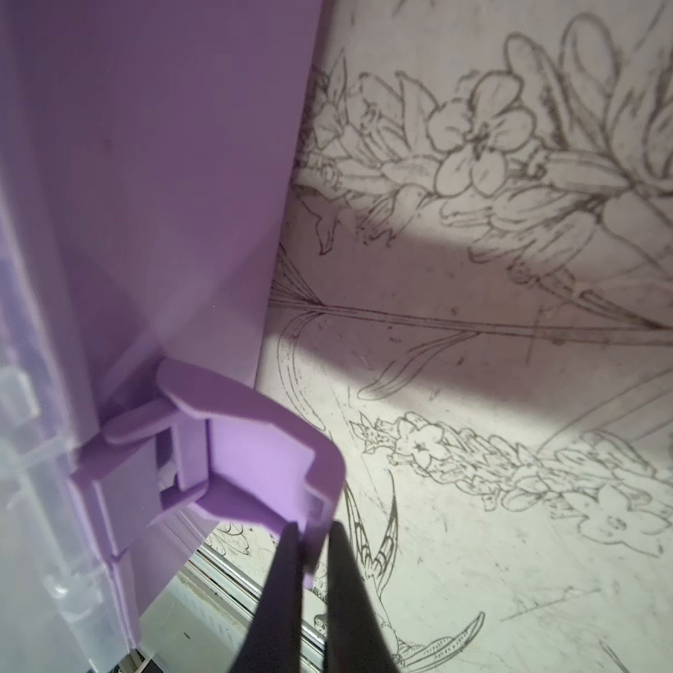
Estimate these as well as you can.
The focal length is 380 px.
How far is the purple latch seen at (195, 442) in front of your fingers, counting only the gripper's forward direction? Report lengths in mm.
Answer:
Still 12 mm.
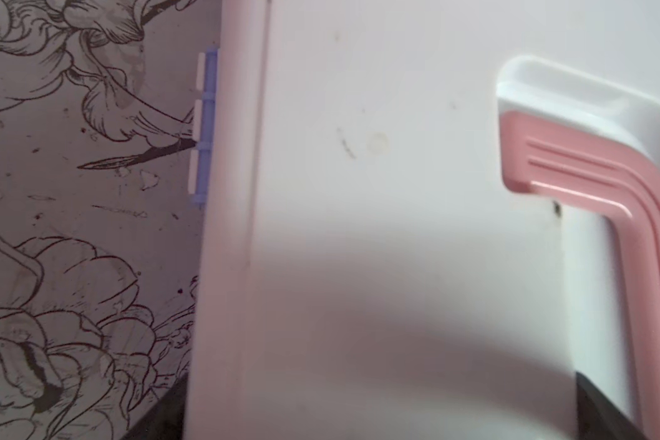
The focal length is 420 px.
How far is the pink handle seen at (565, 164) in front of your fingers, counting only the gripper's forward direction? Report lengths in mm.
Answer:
Still 21 mm.
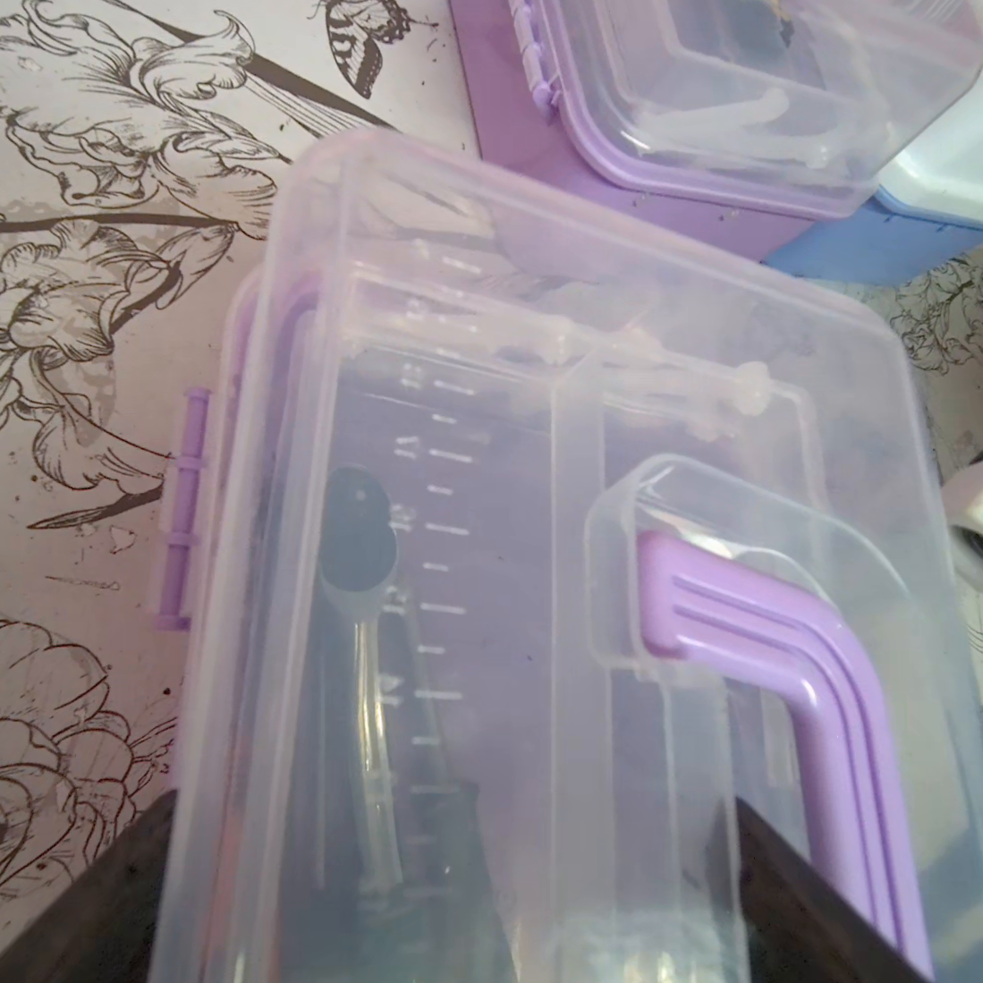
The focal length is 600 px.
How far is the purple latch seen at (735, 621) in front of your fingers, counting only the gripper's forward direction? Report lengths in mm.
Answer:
Still 18 mm.
